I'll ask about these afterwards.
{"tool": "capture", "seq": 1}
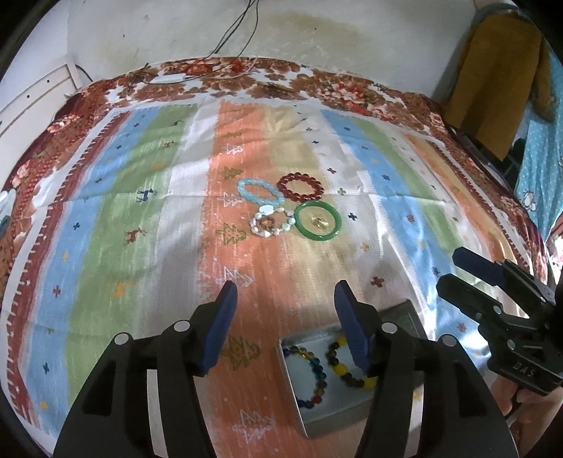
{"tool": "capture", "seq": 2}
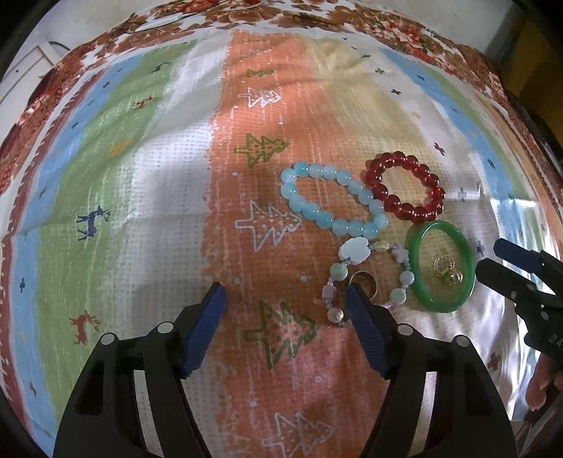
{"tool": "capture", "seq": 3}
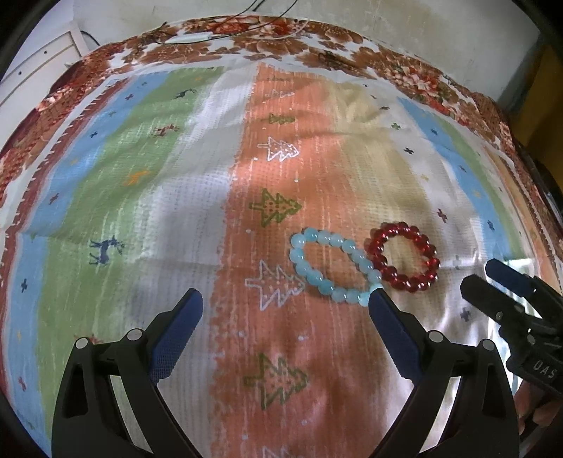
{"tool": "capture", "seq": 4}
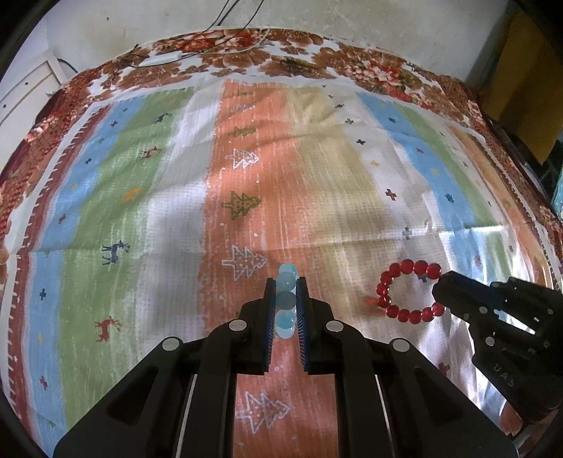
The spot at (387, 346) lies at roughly 2.4 in from the camera.
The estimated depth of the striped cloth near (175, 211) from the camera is 8.2 in.
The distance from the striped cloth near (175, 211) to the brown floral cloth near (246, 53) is 22.5 in.
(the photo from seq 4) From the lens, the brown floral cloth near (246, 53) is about 18.5 in away.
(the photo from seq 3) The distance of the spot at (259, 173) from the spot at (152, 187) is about 3.9 in.
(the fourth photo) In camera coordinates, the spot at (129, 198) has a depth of 8.2 in.
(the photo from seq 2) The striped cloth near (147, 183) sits 5.4 in from the camera.
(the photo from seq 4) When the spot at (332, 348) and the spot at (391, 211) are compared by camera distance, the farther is the spot at (391, 211).
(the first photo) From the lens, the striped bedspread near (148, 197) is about 11.3 in away.
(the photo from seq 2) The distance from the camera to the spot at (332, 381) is 3.9 in.
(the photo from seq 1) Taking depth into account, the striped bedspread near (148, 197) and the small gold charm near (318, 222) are 10.6 in apart.
